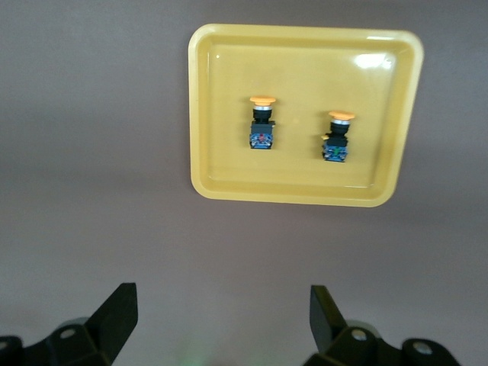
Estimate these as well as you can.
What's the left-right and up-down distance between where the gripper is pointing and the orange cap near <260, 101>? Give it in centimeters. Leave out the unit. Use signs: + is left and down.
-3.5, -15.0
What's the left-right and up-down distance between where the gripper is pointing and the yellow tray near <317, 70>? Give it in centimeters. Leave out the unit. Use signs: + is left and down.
-12.3, -19.9
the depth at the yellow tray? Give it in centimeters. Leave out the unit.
44.9
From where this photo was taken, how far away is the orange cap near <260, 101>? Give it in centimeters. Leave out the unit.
43.6
